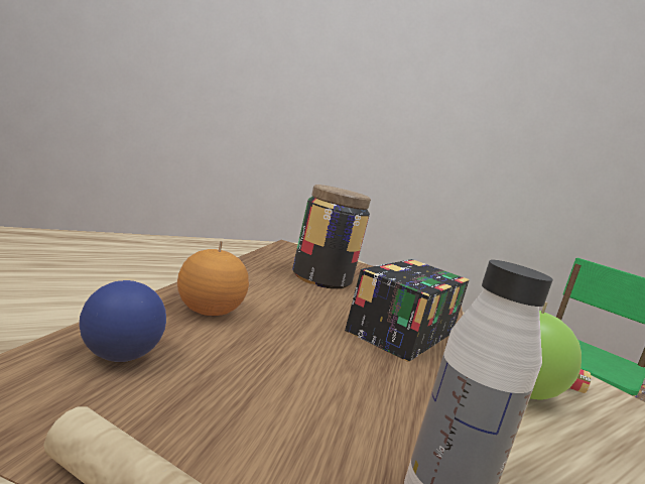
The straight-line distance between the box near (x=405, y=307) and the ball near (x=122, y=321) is 24 cm.
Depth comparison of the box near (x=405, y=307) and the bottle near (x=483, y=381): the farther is the box.
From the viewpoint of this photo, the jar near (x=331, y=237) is 55 cm away.
